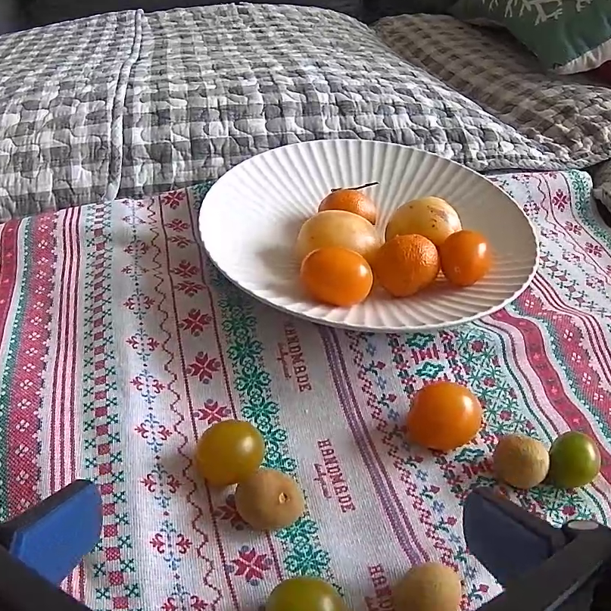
In terms of depth, which comes first from the camera: the orange tomato @ (335, 275) or the yellow-green tomato @ (306, 610)?
Options: the yellow-green tomato | the orange tomato
the yellow-green tomato
i need the depth for the white ribbed plate
Options: 14 inches | 23 inches | 9 inches
14 inches
2 inches: is the orange tomato @ (335, 275) wider than that?
Options: No | Yes
No
